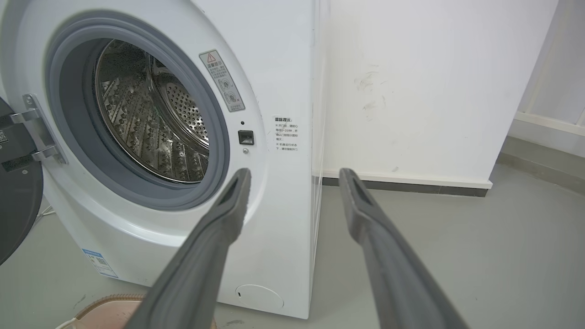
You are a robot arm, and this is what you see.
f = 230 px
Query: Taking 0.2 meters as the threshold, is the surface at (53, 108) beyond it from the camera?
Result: Yep
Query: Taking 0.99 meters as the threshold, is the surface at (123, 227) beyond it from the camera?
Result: Nope
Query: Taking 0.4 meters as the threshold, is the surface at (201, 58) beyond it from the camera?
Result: Nope
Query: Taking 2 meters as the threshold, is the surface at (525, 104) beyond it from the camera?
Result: Nope
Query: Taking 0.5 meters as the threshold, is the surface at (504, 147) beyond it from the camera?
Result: Yep
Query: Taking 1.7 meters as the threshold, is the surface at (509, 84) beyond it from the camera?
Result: Nope
